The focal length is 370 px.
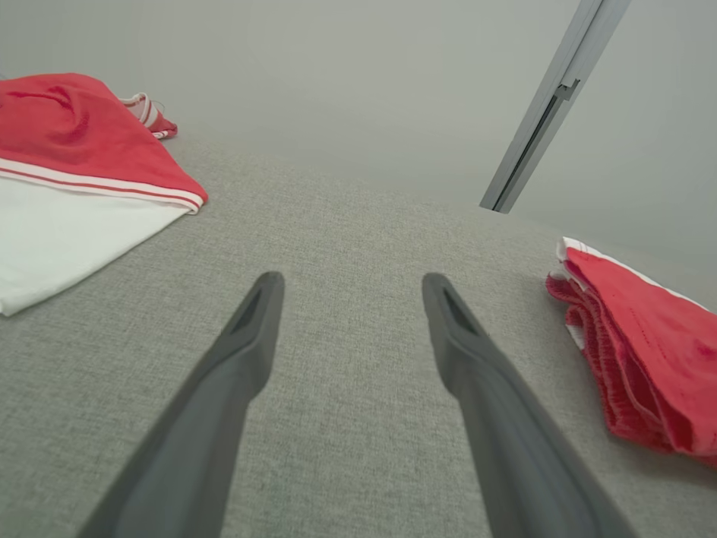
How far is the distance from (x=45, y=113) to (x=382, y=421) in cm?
30.3

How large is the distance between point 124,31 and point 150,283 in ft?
2.116

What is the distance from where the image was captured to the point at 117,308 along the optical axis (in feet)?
0.639

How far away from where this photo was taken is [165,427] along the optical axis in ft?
0.205

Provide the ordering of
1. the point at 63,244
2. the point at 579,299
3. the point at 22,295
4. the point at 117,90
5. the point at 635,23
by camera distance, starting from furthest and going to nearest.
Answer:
the point at 117,90, the point at 635,23, the point at 579,299, the point at 63,244, the point at 22,295

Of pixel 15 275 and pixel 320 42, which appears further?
pixel 320 42

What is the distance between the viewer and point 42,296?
185 mm

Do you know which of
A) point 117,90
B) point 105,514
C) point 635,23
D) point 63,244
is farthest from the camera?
point 117,90

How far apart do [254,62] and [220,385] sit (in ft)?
2.254

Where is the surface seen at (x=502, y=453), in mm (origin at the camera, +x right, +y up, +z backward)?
(24, -31, -61)

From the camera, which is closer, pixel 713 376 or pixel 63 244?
pixel 713 376

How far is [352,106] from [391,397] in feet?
1.905

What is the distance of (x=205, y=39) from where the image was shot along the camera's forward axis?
61.2 centimetres

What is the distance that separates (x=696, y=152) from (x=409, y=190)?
60.1cm

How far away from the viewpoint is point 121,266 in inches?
8.52

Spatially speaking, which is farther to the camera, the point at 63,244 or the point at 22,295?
the point at 63,244

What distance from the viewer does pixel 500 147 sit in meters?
0.665

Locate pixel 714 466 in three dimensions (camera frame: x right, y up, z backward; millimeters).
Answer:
(199, -111, -196)

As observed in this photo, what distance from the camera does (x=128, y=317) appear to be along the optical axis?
0.630 feet

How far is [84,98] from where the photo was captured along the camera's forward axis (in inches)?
10.69

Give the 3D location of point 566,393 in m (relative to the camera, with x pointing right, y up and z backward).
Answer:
(0.124, -0.074, -0.219)

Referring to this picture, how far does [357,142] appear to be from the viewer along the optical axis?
688mm

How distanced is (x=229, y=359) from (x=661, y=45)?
30.55 inches
